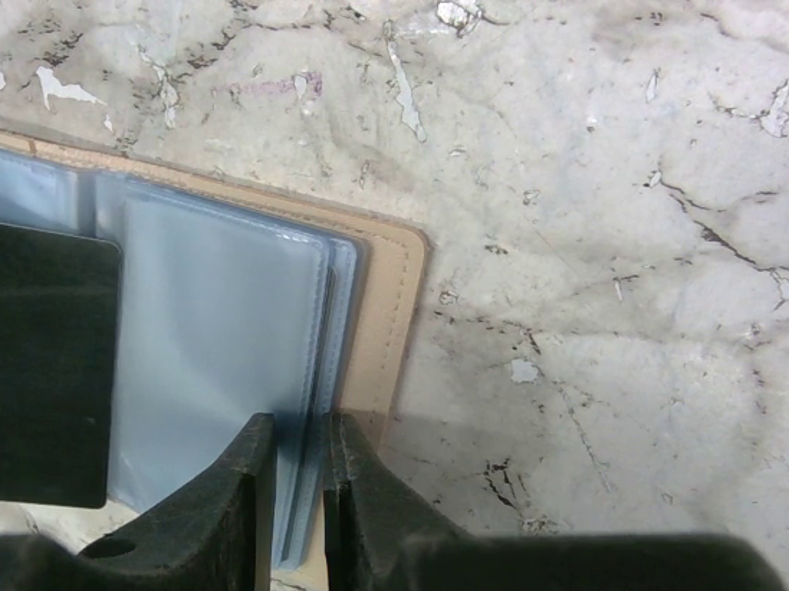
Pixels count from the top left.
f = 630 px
Which way is the black card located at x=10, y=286 from the fingertips, left or right, and how far?
1: 72 millimetres to the right
2: 72 millimetres to the left
2
Ignoring left-right and up-down, how far ahead of the fingers along the gripper's pointing direction is the black card?
1: 119 millimetres
2: 29 millimetres
3: 15 millimetres
4: 59 millimetres
2
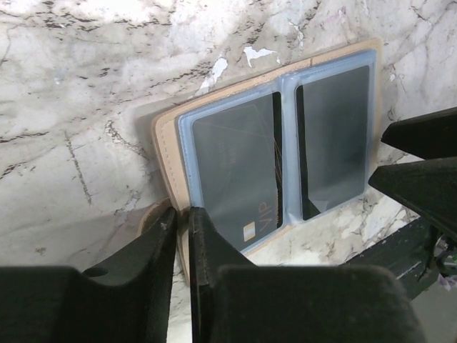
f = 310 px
Which way is the black card located at x=238, y=132 from the fingertips, left or right, and how far?
1: 28 millimetres to the right
2: 28 millimetres to the left
1
Ignoring left-right and up-down, how far ahead of the fingers along the gripper's pointing direction is the black card located at x=238, y=132?
1: 73 millimetres
2: 51 millimetres
3: 25 millimetres
4: 35 millimetres
4
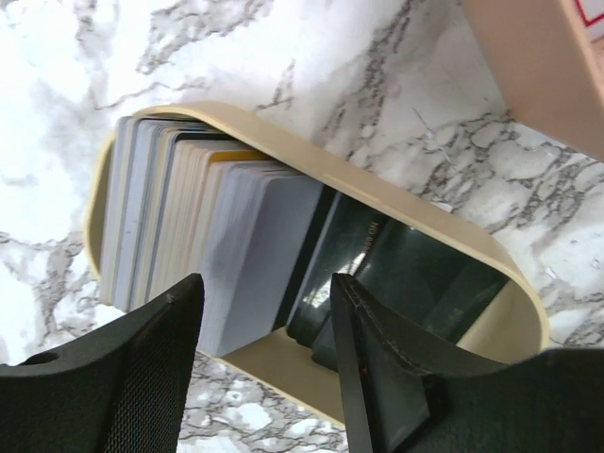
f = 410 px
Which way is the tan tray located at x=507, y=335 from the fingertips, left or right, and how far?
1: 101 millimetres to the right
2: 101 millimetres to the left
1
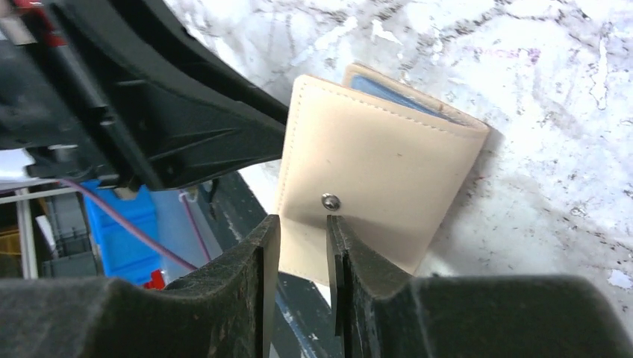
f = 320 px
Which way is the wallet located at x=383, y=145 from the fingertips, left or right, and how far?
1: 32 millimetres to the left
2: 32 millimetres to the right
2
